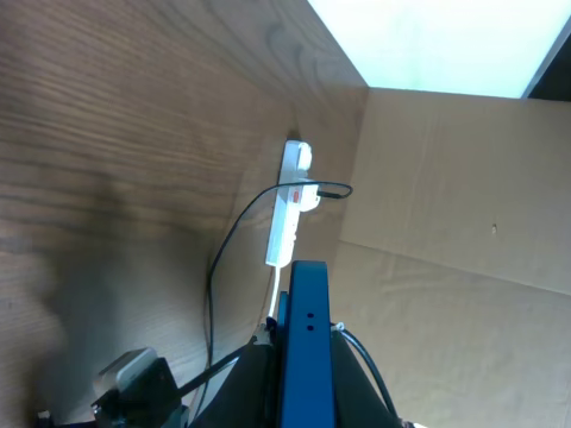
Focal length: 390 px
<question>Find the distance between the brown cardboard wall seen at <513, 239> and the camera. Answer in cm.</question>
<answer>Roughly 85.3 cm</answer>
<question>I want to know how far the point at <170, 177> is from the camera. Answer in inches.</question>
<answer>Roughly 15.4 in</answer>
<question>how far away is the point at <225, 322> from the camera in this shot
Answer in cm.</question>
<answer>Roughly 55.8 cm</answer>
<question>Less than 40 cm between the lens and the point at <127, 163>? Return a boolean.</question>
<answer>True</answer>
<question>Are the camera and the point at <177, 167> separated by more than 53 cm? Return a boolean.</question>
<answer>False</answer>
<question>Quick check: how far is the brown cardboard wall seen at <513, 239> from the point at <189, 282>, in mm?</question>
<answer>Roughly 743 mm</answer>
